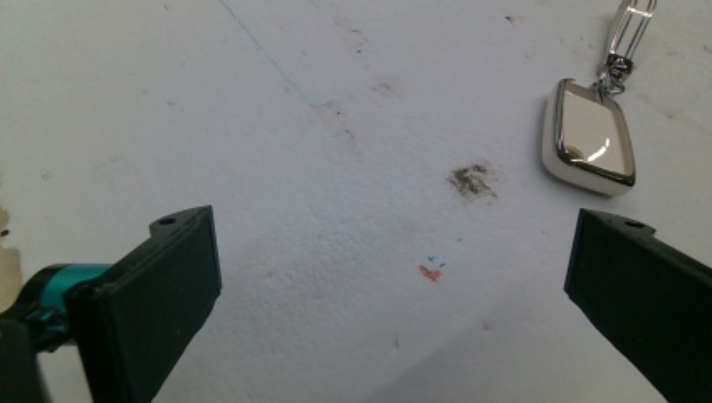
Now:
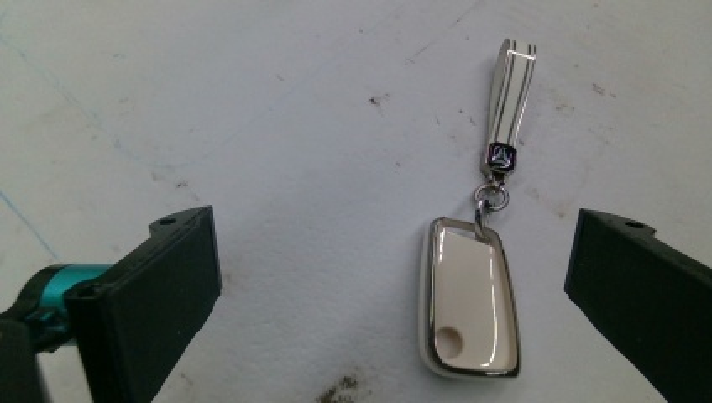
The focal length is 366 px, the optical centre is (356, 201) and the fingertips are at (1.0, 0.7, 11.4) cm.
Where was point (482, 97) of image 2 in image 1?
[600, 34]
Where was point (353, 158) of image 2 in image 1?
[490, 46]
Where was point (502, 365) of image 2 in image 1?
[620, 171]
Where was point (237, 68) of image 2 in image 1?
out of view
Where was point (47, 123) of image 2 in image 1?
out of view
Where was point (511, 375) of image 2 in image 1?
[627, 183]
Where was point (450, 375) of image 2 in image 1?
[571, 177]
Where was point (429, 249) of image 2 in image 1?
[556, 97]
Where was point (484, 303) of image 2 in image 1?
[602, 142]
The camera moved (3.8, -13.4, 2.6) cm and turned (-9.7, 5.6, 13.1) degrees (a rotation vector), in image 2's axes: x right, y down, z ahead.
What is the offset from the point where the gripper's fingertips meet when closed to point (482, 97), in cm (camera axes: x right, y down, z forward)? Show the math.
In image 1: (600, 34)
Lens distortion: small
With the camera's turn undone = (600, 34) rotated by (9.7, -5.6, -13.1) degrees = (522, -87)
Shift in y = -87 − 97 = -184 px
Pixels from centre = -87 − 201 = -288 px
Depth = (focal length × move down − pixels from centre × move ahead) ÷ shift = (366 × (-13.4) − (-288) × 2.6) ÷ (-184) = (-4904.4 − (-748.8)) ÷ (-184) = -4155.6 ÷ (-184) = 22.6 cm
Right of the camera = (x − centre x) × depth ÷ focal length = (482 − 356) × 22.6 ÷ 366 = 7.8 cm
Down from the camera = (y − centre y) × depth ÷ focal length = (97 − 201) × 22.6 ÷ 366 = -6.4 cm
Offset = (right, down, depth) − fingertips = (7.8, -6.4, 22.6) − (1.0, 0.7, 11.4) = (6.8, -7.1, 11.2) cm
Between the fingers? no
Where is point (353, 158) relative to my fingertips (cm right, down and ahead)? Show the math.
In image 1: (490, 46)
Lens distortion: small
With the camera's turn undone = (490, 46) rotated by (9.7, -5.6, -13.1) degrees = (414, -53)
Shift in y = -53 − 158 = -211 px
Pixels from centre = -53 − 201 = -254 px
Depth = (focal length × move down − pixels from centre × move ahead) ÷ shift = (366 × (-13.4) − (-254) × 2.6) ÷ (-211) = (-4904.4 − (-660.4)) ÷ (-211) = -4244 ÷ (-211) = 20.1 cm
Right of the camera = (x − centre x) × depth ÷ focal length = (353 − 356) × 20.1 ÷ 366 = -0.2 cm
Down from the camera = (y − centre y) × depth ÷ focal length = (158 − 201) × 20.1 ÷ 366 = -2.4 cm
Offset = (right, down, depth) − fingertips = (-0.2, -2.4, 20.1) − (1.0, 0.7, 11.4) = (-1.2, -3.1, 8.7) cm
Between the fingers? no
